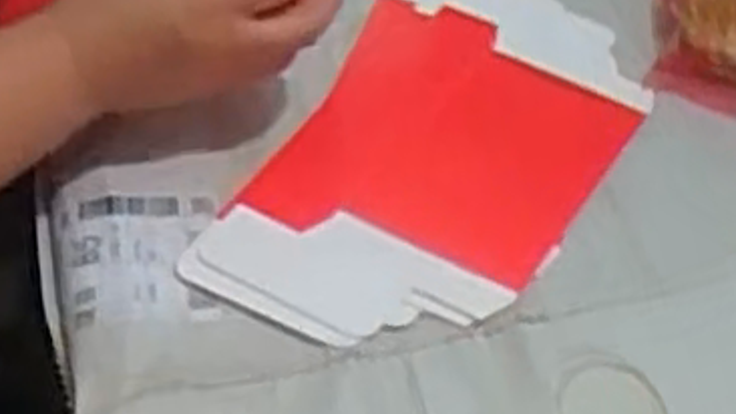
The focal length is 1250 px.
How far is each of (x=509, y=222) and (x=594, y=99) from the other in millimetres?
82

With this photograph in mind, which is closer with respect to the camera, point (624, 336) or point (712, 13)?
point (624, 336)

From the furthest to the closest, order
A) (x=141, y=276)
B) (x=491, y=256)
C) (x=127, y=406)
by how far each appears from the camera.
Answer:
1. (x=491, y=256)
2. (x=141, y=276)
3. (x=127, y=406)

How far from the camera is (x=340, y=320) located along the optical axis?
0.567 m

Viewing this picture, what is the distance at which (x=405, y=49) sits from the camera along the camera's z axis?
70.4 cm

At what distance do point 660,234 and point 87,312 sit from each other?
10.55 inches

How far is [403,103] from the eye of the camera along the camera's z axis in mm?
678

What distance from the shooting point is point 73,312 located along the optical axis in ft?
1.876

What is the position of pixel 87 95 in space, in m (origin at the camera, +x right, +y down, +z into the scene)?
(-0.121, -0.049, 0.567)

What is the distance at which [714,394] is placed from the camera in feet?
1.771

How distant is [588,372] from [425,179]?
17.0cm

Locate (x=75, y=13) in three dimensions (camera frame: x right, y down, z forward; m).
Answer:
(-0.128, -0.086, 0.574)

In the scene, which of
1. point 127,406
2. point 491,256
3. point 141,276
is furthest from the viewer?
point 491,256

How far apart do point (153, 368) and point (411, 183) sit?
0.186 metres

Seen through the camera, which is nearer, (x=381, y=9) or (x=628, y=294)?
(x=628, y=294)

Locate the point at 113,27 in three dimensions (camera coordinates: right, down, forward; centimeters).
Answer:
(-11.1, -8.0, 57.0)

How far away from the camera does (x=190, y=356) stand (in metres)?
0.558

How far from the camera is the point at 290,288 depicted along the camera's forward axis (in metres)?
0.579

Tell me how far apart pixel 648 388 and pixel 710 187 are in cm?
13.5

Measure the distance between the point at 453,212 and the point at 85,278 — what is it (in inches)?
7.75

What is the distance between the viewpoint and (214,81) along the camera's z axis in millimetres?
580

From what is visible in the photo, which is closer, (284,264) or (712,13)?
(284,264)

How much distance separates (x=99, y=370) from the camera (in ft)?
1.802
